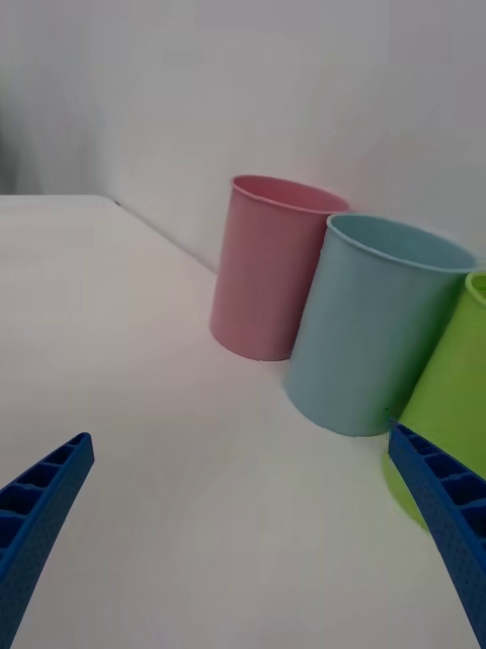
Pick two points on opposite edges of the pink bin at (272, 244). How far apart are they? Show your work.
Actual size ≈ 26.2 cm
Edge pixels: (249, 357), (293, 182)
Size in the image = sqrt((293 - 249)^2 + (357 - 182)^2) = 180 px
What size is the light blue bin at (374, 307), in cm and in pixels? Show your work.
Actual size ≈ 26.1 cm
Edge pixels: (349, 434), (406, 225)
Size in the image = sqrt((406 - 349)^2 + (434 - 225)^2) = 217 px
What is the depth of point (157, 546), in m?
0.322
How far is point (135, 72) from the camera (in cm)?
86.3
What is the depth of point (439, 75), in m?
0.432
